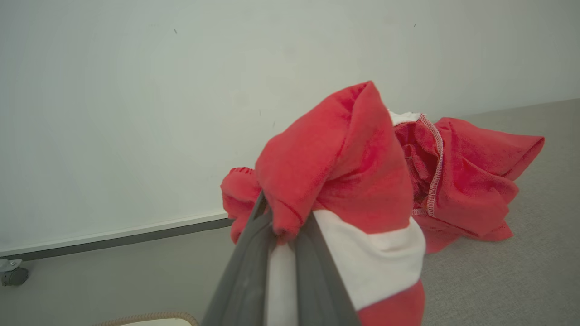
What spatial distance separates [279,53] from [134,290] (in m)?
0.766

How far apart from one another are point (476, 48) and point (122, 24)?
843 mm

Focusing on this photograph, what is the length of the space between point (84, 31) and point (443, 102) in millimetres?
895

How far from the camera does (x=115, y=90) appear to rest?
510mm

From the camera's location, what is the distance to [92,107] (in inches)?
20.57

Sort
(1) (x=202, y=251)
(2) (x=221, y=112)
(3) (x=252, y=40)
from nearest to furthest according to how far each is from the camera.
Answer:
(3) (x=252, y=40)
(2) (x=221, y=112)
(1) (x=202, y=251)

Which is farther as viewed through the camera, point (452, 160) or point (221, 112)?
point (221, 112)

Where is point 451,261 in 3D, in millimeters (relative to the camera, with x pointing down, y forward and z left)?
(82, 214, -163)

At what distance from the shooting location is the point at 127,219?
2.341 feet

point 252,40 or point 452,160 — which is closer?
point 452,160

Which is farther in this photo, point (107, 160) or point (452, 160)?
point (107, 160)

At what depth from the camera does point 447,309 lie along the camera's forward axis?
184 mm

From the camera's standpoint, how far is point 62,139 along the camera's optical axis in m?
0.552

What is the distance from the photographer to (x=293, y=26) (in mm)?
483

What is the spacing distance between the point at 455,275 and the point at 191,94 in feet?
1.958

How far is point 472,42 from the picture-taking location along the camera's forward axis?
534 mm

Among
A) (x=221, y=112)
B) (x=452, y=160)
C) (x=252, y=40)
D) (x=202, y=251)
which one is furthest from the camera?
(x=202, y=251)

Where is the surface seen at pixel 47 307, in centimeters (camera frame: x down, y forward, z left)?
(37.9, 60.6, 71.3)

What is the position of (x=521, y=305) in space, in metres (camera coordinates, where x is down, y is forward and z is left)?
(0.106, 0.171, -0.197)

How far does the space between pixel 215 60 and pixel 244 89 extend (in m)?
0.087

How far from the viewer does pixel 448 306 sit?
18.6 centimetres

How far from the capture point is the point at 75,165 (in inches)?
23.44

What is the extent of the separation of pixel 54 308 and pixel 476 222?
100.7 centimetres
